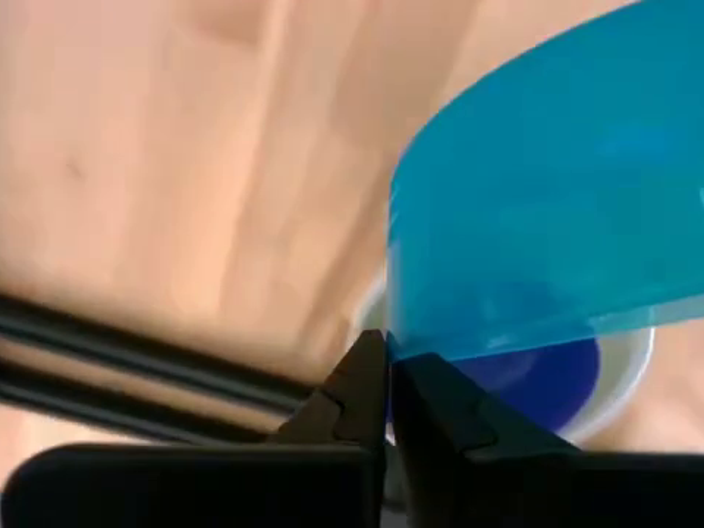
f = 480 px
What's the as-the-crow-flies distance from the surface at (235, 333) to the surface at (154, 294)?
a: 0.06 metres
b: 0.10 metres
a: 0.06 metres

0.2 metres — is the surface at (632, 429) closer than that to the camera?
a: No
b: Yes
a: No

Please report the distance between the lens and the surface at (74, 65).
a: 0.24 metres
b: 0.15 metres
a: 0.24 metres

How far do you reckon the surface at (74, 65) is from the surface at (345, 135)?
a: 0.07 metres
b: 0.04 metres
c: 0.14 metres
c: 0.14 metres

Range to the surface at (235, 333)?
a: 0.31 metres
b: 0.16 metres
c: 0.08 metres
a: 0.31 metres

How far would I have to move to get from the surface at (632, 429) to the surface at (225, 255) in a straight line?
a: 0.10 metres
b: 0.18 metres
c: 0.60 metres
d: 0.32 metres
d: 0.32 metres

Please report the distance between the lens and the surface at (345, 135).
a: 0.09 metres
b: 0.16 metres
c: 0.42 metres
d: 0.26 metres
d: 0.26 metres

